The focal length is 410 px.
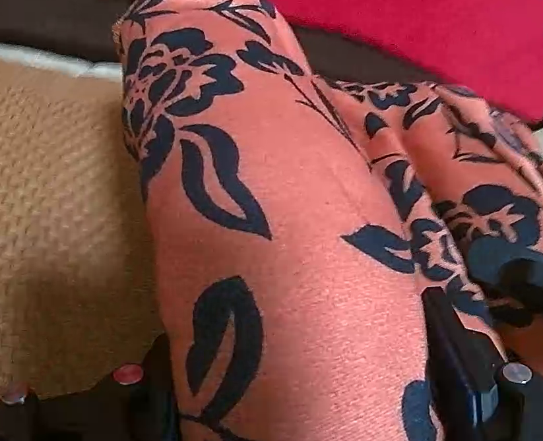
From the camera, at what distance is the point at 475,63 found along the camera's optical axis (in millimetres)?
462

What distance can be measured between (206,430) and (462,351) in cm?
5.8

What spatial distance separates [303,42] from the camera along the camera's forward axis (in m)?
0.385

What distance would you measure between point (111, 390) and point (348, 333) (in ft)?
0.177

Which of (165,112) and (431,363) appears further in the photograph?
(165,112)

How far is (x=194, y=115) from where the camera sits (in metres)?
0.106

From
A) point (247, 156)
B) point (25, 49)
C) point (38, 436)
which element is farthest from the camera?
point (25, 49)

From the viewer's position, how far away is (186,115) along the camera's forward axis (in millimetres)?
107

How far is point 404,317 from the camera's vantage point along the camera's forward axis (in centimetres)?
8.5

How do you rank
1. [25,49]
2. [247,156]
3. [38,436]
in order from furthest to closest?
[25,49], [247,156], [38,436]

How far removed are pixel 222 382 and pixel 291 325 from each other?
1.9 centimetres

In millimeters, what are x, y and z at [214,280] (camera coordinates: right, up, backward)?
(-12, -13, -85)

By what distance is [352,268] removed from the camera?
8.4 cm

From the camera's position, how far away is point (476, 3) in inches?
17.09

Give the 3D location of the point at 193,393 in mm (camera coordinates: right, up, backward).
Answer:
(-17, -37, -81)

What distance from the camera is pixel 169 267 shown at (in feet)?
0.306

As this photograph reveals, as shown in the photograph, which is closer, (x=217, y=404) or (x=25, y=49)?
(x=217, y=404)

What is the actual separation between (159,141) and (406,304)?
0.252ft

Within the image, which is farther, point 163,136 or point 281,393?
point 163,136

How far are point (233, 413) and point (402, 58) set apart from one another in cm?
44.6

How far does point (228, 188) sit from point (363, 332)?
4.3 cm

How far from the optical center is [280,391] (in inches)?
2.86

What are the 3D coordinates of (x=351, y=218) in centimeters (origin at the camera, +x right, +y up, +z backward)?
(1.8, 0.0, -9.1)
